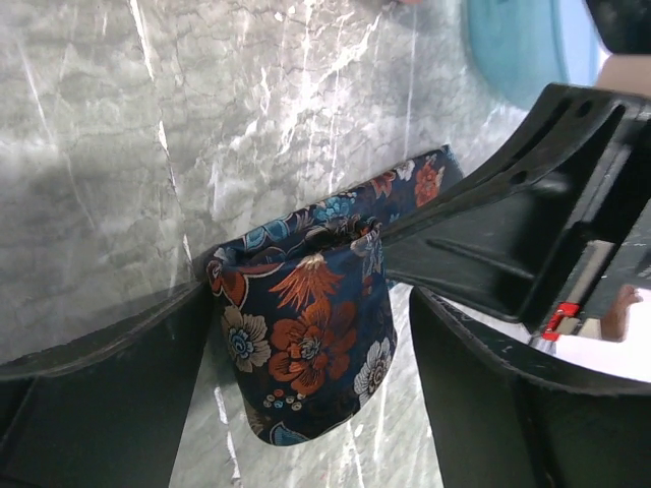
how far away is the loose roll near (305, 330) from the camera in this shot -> 13.3 centimeters
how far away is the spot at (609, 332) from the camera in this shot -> 46.3 centimeters
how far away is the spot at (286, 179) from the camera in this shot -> 18.6 centimeters
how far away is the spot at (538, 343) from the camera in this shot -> 62.6 centimeters
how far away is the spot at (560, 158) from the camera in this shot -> 15.0 centimeters
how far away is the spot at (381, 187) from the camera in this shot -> 23.8 centimeters
